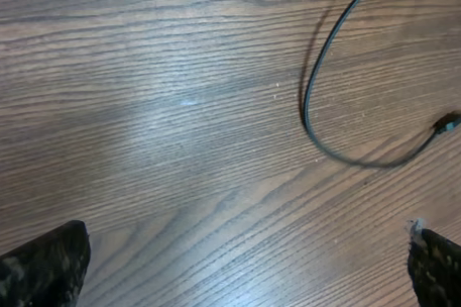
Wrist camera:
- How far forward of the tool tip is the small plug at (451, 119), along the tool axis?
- 0.269 m ahead.
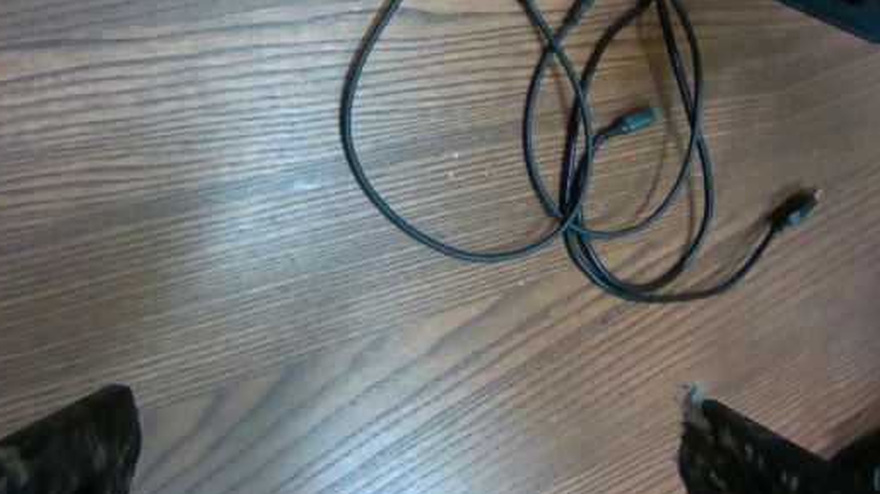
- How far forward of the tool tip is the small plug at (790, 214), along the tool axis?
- 0.273 m ahead.
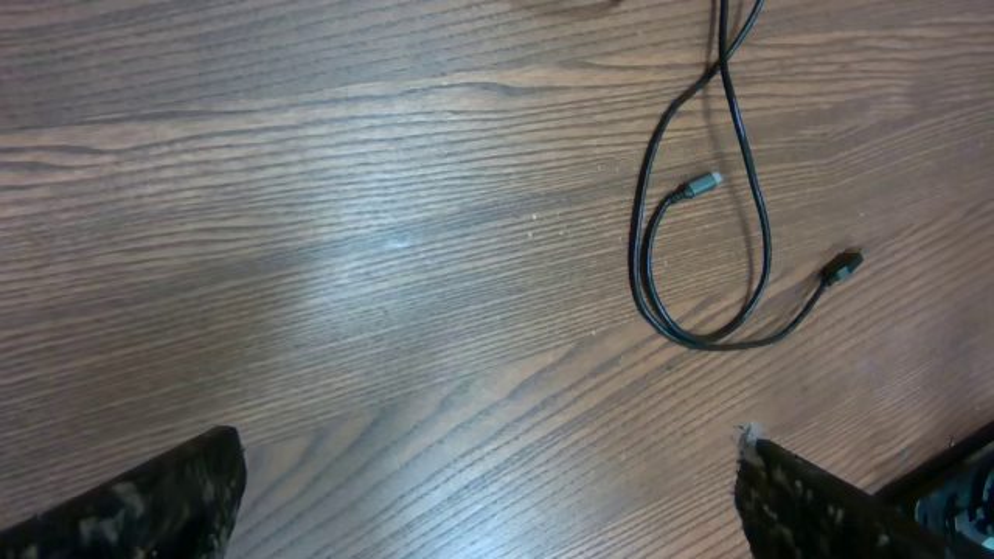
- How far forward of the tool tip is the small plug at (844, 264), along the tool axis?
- 0.276 m ahead.
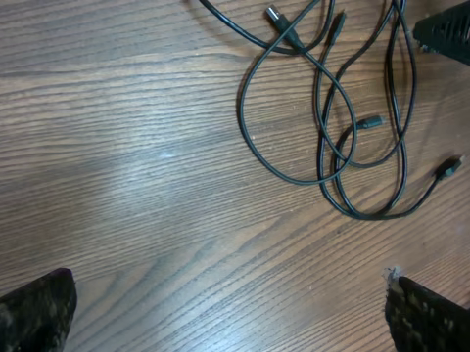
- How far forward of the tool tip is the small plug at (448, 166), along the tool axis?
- 0.281 m ahead.
